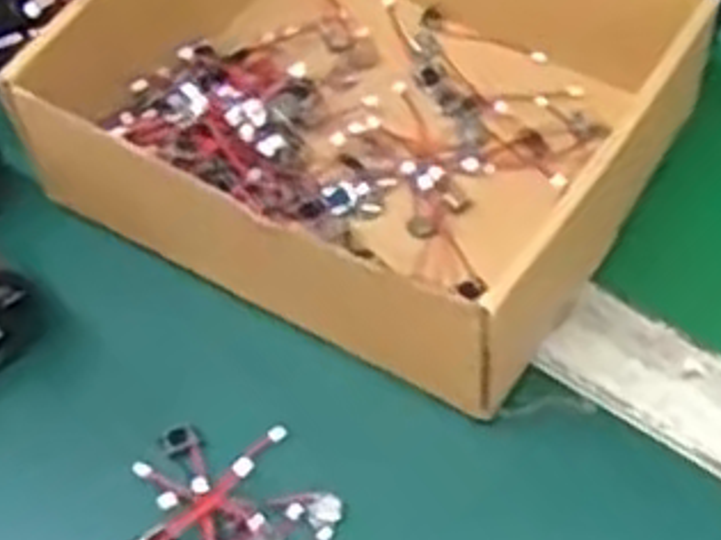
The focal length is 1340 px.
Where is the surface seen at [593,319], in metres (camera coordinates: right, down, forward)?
(0.089, 0.019, 0.502)

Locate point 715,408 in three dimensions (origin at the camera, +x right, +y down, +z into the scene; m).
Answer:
(0.127, 0.050, 0.474)

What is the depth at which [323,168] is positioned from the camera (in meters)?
0.543

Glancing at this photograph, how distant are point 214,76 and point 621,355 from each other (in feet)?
0.693

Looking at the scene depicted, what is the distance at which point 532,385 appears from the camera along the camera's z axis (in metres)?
0.486

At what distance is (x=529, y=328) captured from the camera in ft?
1.592

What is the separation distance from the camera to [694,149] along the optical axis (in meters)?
0.601

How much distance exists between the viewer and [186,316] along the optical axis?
0.515 metres

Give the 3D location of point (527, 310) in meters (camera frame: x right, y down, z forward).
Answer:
(0.060, 0.014, 0.478)

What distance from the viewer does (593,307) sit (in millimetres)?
504

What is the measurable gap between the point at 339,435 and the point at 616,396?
0.331 feet

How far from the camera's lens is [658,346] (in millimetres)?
488

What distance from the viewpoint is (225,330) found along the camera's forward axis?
51.3 cm

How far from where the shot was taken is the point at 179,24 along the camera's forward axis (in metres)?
0.592
